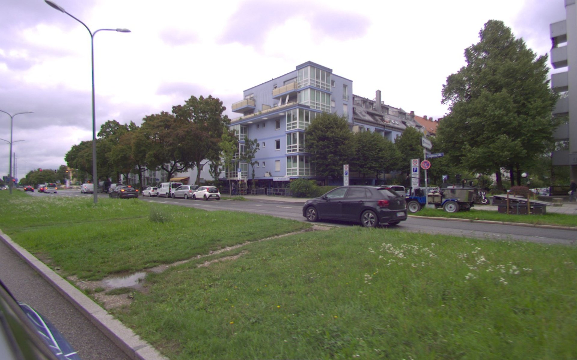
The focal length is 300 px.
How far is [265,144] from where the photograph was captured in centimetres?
4261

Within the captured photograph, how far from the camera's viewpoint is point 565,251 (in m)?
5.11

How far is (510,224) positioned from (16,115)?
1930 inches

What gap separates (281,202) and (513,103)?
22.6 metres

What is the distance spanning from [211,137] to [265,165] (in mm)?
8238

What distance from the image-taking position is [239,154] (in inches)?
1560

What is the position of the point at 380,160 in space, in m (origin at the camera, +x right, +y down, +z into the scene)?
(12.53, -2.32, 38.78)

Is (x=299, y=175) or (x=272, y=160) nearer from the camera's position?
(x=299, y=175)

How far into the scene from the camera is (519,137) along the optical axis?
2579 cm

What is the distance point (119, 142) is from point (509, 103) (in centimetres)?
6311

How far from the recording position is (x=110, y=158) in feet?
194

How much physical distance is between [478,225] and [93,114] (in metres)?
19.0

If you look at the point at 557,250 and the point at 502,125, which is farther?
the point at 502,125

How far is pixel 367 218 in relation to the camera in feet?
31.8

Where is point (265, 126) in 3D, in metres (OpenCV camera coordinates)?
(-2.60, -7.33, 42.63)

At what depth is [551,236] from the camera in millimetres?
8450

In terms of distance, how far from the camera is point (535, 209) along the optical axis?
1249cm

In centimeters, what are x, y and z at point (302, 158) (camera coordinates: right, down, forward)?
(232, -249, 3784)

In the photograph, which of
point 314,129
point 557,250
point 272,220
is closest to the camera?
point 557,250

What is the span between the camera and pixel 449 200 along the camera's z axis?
46.3ft

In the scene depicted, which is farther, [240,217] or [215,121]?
[215,121]

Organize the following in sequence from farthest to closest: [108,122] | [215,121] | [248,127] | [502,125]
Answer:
[108,122] → [248,127] → [215,121] → [502,125]

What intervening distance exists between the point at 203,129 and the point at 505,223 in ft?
111
